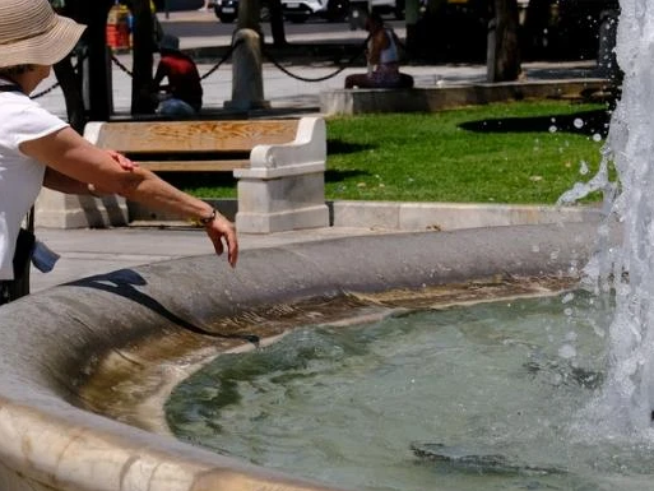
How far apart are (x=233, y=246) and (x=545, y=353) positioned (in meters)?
1.95

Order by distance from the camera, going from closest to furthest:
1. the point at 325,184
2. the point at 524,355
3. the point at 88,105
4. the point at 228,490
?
the point at 228,490, the point at 524,355, the point at 325,184, the point at 88,105

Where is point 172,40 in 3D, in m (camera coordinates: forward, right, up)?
(26.51, -1.92, 2.56)

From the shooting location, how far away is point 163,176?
679 inches

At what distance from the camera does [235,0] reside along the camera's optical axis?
184 ft

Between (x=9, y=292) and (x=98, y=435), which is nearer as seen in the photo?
(x=98, y=435)

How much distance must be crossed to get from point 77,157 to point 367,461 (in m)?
1.13

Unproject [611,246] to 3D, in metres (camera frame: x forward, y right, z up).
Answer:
(7.60, 1.01, 0.00)

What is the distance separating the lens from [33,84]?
5536 mm

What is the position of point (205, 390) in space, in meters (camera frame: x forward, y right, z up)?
(6.33, -0.36, -0.43)

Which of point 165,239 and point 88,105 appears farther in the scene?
point 88,105

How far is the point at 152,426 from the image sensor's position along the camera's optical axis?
18.5 feet

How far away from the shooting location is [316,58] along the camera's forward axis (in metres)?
38.3

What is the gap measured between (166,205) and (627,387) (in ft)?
5.59

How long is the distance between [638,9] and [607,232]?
807 mm

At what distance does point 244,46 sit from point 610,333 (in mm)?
18962

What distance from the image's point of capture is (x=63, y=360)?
223 inches

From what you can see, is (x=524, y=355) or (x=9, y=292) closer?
(x=9, y=292)

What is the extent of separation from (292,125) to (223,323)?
28.1 ft

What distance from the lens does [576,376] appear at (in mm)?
7105

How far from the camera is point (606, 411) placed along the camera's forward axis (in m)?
6.40

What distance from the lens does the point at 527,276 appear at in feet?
27.7

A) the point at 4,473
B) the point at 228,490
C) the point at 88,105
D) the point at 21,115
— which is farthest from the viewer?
the point at 88,105
